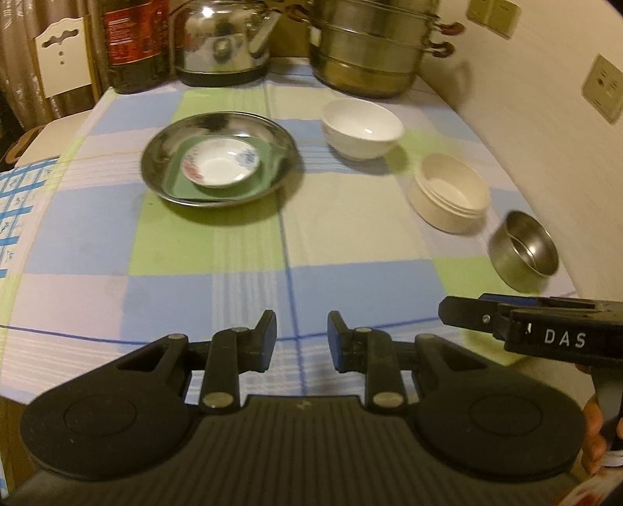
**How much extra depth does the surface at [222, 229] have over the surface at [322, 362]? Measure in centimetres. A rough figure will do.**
8cm.

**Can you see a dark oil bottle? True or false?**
True

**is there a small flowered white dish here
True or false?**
True

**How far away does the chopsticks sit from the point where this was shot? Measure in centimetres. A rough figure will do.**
I don't see the chopsticks anywhere in the frame.

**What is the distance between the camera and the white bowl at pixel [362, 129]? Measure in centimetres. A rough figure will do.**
I'd say 43cm.

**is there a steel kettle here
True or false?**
True

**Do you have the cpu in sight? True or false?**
False

